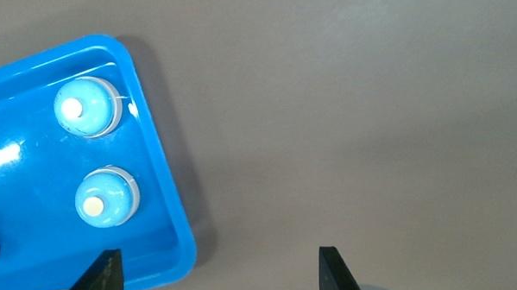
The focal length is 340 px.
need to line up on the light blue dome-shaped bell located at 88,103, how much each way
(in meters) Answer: 0.137 to the left, 0.069 up
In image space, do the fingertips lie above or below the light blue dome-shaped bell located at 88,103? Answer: Below.
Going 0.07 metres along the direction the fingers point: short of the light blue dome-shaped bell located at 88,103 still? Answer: Yes.
